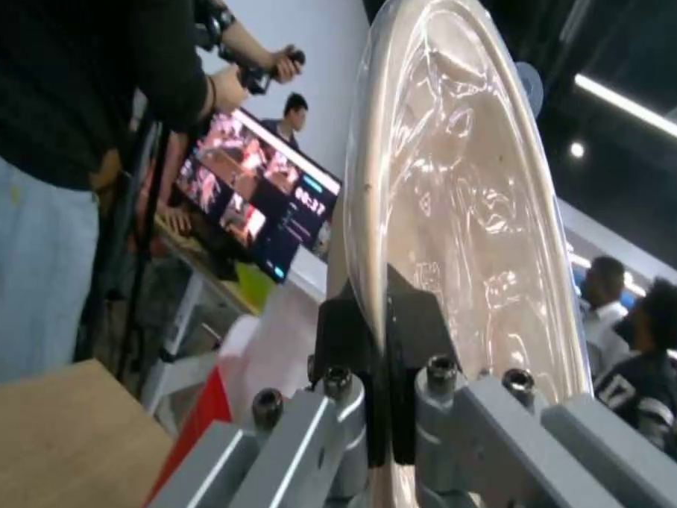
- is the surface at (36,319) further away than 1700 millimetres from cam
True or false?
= False
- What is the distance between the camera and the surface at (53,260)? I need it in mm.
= 734
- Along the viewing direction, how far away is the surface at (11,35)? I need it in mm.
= 622
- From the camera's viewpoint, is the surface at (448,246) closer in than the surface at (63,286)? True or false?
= True
